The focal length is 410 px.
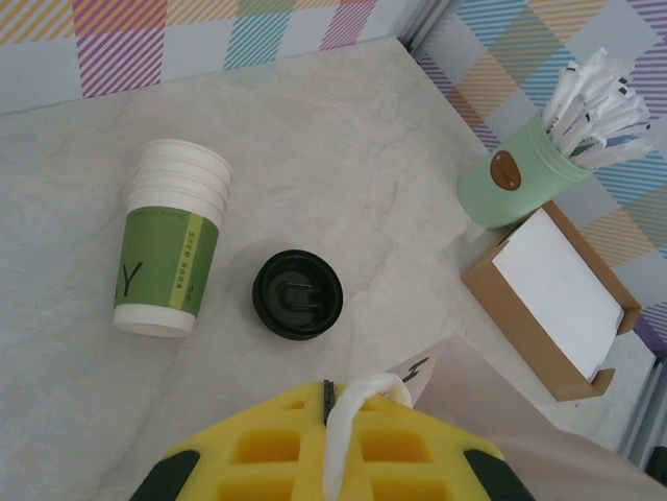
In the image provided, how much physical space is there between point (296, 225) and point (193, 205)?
0.15 m

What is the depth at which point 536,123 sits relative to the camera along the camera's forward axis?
0.51 m

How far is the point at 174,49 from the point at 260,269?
26.5 centimetres

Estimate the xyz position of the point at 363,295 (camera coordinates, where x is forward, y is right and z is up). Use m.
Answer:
(0.475, 0.041, -0.051)

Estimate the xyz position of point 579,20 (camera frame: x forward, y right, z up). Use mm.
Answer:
(610, 380, 348)

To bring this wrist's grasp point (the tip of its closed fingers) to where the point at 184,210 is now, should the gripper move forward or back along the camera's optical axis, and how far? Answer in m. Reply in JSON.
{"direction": "forward", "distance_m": 0.244}

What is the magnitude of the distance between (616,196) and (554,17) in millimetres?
303

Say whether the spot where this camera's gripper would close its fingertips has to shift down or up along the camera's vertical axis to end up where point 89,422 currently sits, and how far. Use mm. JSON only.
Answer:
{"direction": "down", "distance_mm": 98}

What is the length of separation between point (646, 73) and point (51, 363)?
0.80 m

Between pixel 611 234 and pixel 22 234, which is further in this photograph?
pixel 611 234

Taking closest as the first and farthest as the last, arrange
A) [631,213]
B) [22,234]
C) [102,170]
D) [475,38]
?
[22,234] → [102,170] → [631,213] → [475,38]

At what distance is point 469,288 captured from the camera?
21.51 inches

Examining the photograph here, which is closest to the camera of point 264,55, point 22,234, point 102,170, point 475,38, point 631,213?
point 22,234

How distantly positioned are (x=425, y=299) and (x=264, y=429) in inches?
18.15

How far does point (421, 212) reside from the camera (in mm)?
575

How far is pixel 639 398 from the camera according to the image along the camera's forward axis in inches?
23.72

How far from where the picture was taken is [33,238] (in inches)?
14.00

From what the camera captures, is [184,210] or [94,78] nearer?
[184,210]

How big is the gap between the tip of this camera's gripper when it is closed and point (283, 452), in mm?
22

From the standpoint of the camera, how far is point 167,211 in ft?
1.09

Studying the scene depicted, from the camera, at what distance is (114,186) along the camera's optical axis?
1.332 ft

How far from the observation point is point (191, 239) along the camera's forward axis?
1.100ft

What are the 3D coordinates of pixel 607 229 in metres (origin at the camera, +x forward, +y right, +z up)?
(0.701, 0.483, 0.039)

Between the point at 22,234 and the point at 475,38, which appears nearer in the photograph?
the point at 22,234

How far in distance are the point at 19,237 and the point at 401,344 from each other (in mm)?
389

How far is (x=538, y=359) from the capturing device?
0.52 metres

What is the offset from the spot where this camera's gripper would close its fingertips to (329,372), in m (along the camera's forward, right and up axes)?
(0.324, 0.002, -0.087)
